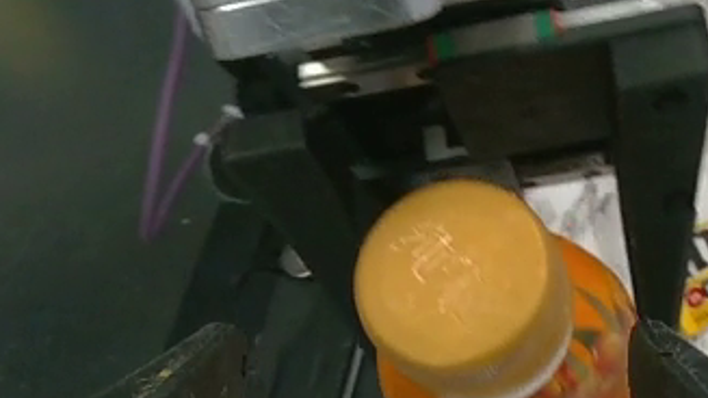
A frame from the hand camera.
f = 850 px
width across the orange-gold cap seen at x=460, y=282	4.3 centimetres.
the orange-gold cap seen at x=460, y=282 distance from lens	15.4 centimetres.
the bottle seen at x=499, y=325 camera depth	14.8 centimetres.
